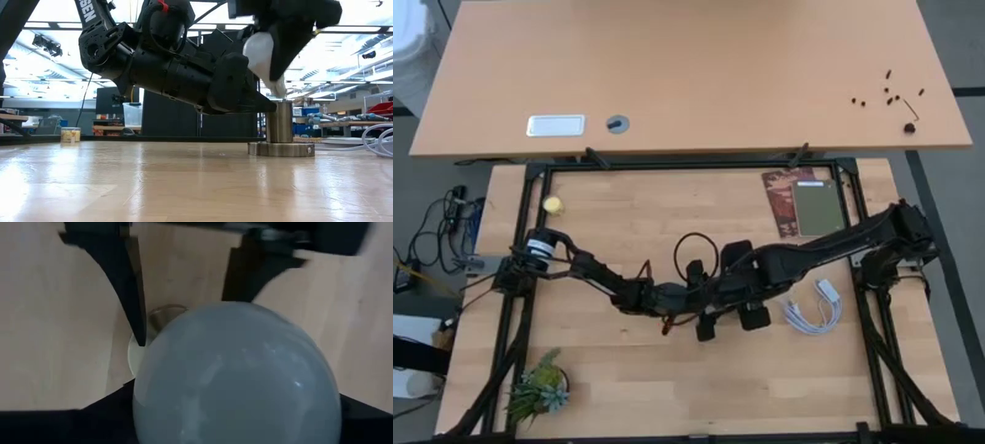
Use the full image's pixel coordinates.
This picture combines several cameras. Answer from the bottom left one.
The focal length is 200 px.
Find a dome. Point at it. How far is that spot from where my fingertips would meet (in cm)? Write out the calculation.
Where the fingertips would meet: at (217, 368), depth ≈ 10.9 cm
Dome: at (236, 375), depth ≈ 5.6 cm
Ahead = object depth - fingertip depth = 5.6 - 10.9 = -5.3 cm
Right of the fingertips ≈ 0.0 cm
Down from the fingertips ≈ -0.7 cm
Distance = √(ahead² + right² + down²) = √((-5.3)² + 0.0² + (-0.7)²) = 5.3 cm
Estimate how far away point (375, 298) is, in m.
0.28
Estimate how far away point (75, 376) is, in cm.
20.0
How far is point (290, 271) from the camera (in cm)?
23.9
